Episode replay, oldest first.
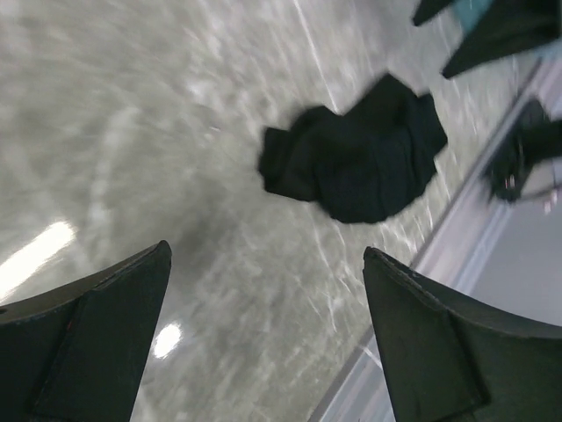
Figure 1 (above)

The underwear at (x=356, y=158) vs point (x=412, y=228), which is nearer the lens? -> The underwear at (x=356, y=158)
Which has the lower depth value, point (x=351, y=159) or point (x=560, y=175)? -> Point (x=351, y=159)
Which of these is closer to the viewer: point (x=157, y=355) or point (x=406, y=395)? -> Point (x=406, y=395)
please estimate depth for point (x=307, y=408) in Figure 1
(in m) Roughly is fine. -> Roughly 0.32 m
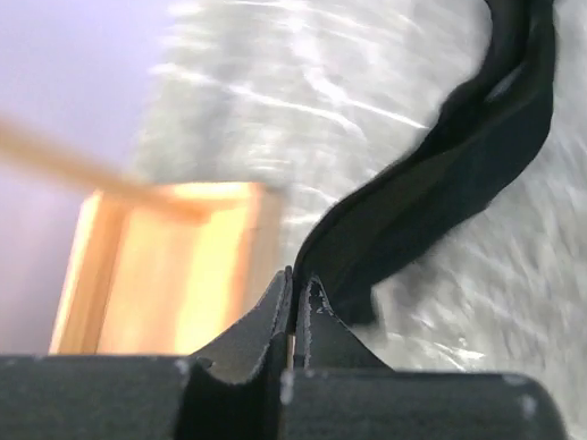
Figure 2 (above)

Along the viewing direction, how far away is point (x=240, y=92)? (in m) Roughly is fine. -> Roughly 0.54 m
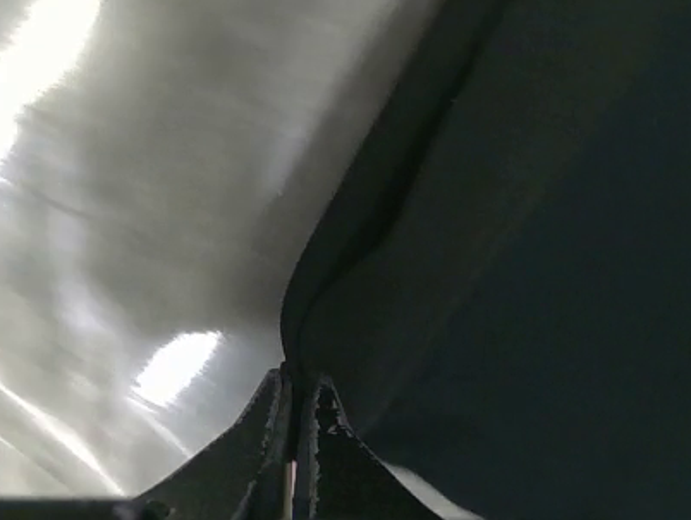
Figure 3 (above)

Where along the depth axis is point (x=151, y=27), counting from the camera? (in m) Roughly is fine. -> Roughly 0.14 m
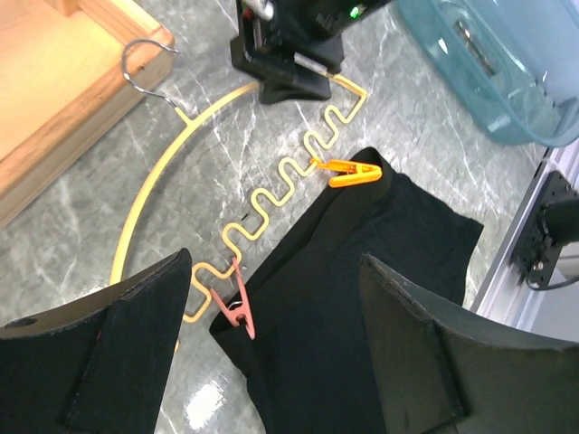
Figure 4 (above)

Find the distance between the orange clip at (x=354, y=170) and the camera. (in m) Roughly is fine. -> Roughly 0.39 m
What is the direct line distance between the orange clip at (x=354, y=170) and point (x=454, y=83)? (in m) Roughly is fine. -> Roughly 0.26 m
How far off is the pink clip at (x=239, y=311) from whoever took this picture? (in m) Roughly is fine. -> Roughly 0.32 m
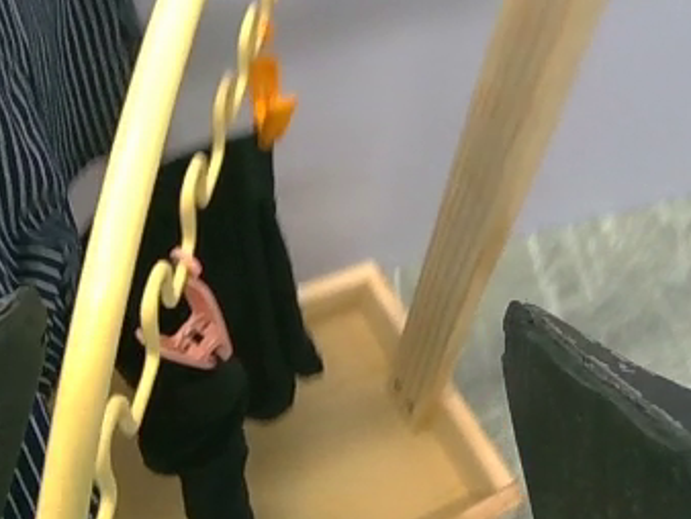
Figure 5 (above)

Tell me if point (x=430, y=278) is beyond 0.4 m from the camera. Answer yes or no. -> Yes
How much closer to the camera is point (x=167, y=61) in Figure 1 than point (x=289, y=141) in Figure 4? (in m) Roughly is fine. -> 0.10 m
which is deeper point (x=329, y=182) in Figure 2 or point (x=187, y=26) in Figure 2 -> Point (x=187, y=26) in Figure 2
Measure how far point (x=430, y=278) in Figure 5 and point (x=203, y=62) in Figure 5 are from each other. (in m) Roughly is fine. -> Roughly 0.21 m
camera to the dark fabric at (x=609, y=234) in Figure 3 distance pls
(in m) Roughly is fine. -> Roughly 0.17 m
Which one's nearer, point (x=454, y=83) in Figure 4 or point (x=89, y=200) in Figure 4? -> Point (x=89, y=200) in Figure 4
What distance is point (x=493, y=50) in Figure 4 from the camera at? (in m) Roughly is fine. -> Roughly 0.57 m
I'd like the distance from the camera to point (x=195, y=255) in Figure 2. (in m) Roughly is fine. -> Roughly 0.49 m
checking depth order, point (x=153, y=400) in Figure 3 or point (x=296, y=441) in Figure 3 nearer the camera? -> Point (x=296, y=441) in Figure 3
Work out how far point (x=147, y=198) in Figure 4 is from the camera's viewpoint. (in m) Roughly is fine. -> Roughly 0.33 m
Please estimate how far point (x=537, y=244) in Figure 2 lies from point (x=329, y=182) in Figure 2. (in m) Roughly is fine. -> Roughly 0.20 m
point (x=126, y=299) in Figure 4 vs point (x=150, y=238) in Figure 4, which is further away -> Point (x=150, y=238) in Figure 4
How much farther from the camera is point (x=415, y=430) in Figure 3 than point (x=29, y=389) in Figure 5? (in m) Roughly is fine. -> 0.04 m
